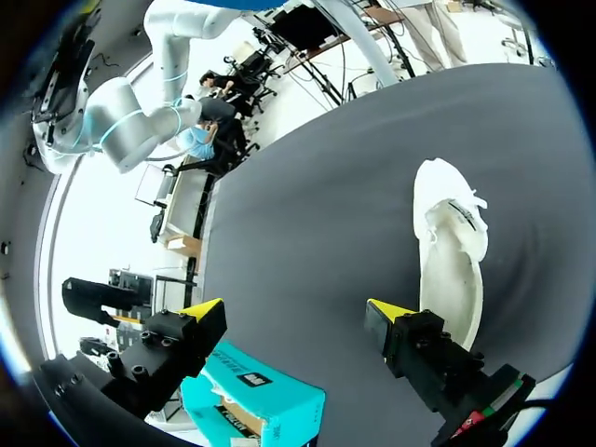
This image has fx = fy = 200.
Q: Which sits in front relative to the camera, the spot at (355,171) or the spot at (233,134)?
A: It looks like the spot at (355,171) is nearer.
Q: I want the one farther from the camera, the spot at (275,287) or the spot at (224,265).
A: The spot at (224,265) sits farther back.
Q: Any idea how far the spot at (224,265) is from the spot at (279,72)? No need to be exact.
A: roughly 393 centimeters
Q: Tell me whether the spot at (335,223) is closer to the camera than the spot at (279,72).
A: Yes.
